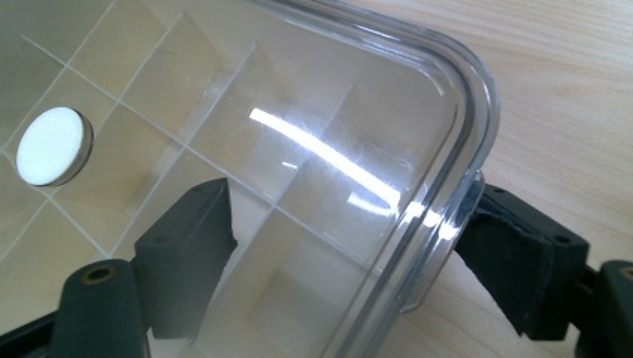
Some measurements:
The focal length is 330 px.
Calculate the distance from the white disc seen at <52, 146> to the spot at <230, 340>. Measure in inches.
5

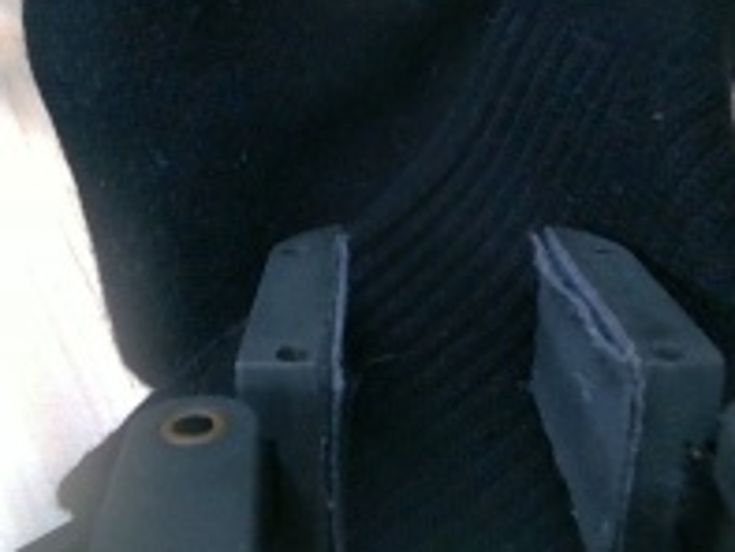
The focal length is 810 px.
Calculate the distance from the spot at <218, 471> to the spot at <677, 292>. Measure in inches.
2

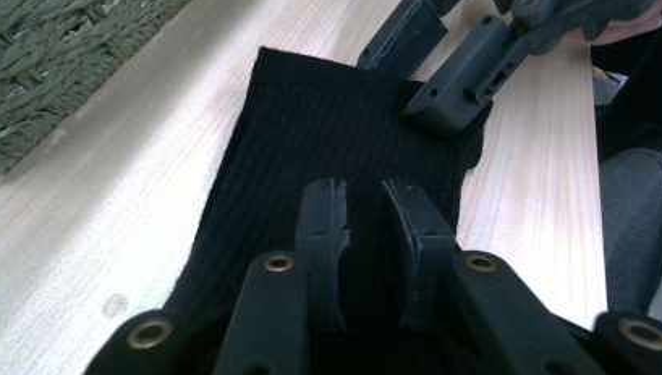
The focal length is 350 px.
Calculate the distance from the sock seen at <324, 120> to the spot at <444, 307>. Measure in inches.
3

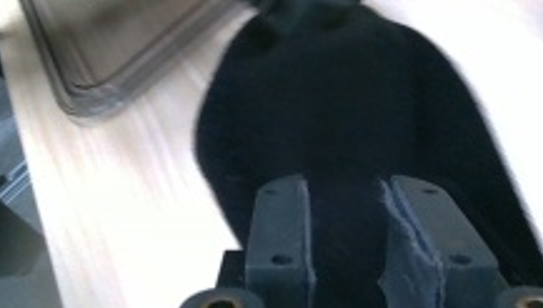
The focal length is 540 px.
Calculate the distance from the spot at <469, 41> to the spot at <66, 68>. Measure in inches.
7

